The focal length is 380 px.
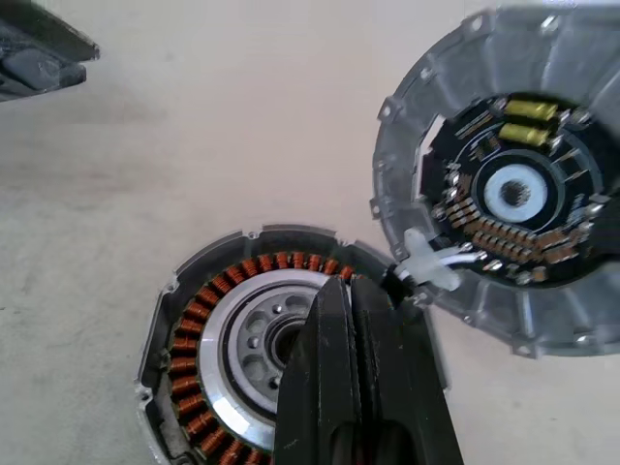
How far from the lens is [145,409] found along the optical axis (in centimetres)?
9.4

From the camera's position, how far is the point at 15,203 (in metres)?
0.169

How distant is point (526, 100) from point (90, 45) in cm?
14.9

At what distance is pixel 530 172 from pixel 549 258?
0.022 meters

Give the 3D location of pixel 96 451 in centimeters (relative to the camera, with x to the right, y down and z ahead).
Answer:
(-6.1, 6.5, 11.0)

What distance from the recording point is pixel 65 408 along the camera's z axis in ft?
0.384

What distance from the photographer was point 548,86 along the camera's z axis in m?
0.083

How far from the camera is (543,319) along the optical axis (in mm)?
98

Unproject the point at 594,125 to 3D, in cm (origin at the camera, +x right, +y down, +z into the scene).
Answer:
(6.2, -2.2, 8.0)

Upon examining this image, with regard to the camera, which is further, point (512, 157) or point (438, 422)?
point (512, 157)

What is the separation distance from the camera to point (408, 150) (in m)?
0.114

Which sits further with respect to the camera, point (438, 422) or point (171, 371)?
point (171, 371)

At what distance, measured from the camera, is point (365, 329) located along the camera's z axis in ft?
0.241

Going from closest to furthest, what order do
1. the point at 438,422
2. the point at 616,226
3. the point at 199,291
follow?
1. the point at 438,422
2. the point at 616,226
3. the point at 199,291

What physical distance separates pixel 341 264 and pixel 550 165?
0.060m

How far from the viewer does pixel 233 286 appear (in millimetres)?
114

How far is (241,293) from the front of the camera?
11.3 centimetres

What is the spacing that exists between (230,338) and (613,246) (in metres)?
0.096

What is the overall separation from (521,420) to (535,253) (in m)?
0.070

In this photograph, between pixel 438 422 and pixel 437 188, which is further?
pixel 437 188

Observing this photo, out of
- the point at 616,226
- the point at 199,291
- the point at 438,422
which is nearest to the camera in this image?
the point at 438,422

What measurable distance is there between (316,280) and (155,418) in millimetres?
56

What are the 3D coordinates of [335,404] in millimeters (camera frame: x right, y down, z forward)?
(5, 28, 60)
